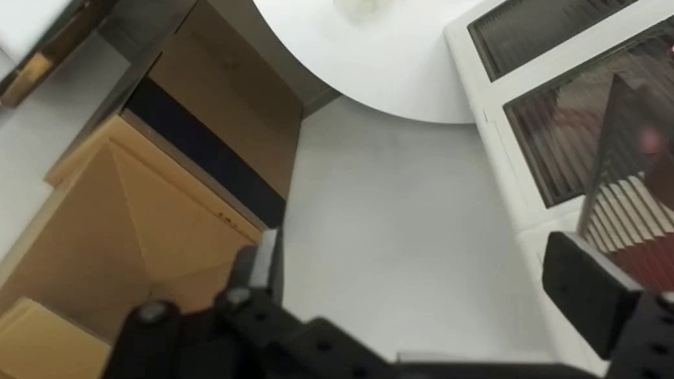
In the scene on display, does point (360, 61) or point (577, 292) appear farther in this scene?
point (360, 61)

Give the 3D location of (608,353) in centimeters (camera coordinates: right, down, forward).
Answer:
(7.3, 4.4, 13.0)

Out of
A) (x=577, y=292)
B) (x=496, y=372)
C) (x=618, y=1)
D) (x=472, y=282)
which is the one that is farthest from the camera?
(x=472, y=282)

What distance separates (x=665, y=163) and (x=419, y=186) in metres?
0.692

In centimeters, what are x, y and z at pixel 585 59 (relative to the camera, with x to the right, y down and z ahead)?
(31.5, -16.5, 61.6)

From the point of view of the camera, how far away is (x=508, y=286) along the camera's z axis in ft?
2.631

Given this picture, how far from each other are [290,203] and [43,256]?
785mm

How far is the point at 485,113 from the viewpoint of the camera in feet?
2.199

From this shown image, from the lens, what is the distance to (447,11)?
893 mm

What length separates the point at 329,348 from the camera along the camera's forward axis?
9.1cm

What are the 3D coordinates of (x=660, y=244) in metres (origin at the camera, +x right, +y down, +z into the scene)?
(0.270, 0.046, 0.406)

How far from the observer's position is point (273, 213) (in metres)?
1.387

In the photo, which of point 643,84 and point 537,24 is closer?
point 643,84

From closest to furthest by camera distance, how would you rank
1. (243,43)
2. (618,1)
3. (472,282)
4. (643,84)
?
(643,84)
(618,1)
(472,282)
(243,43)

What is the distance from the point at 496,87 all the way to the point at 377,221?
0.519 metres

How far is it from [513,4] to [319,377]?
2.841ft

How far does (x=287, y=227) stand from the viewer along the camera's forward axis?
55.13 inches

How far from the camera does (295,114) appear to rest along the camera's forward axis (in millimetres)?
1848

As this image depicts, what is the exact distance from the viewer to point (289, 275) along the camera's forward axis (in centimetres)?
122.3

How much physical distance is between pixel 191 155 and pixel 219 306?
1.143 m

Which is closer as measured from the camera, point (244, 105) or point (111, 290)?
point (111, 290)

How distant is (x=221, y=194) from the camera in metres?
1.222

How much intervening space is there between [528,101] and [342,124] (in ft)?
3.409
